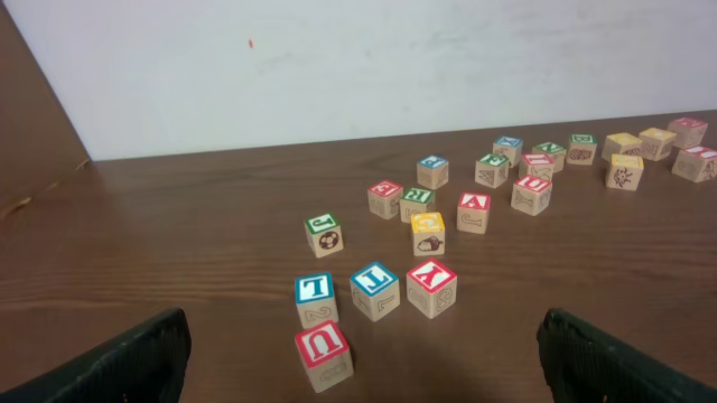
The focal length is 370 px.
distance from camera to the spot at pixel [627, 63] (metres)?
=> About 0.535 metres
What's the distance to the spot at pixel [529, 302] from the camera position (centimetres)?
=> About 29.4 centimetres
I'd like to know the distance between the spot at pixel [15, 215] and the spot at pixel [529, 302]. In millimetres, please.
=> About 678 millimetres
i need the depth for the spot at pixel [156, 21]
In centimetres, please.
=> About 53.3 centimetres
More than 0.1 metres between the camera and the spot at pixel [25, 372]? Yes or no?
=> Yes
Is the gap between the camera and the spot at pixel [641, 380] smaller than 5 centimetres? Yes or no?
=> No
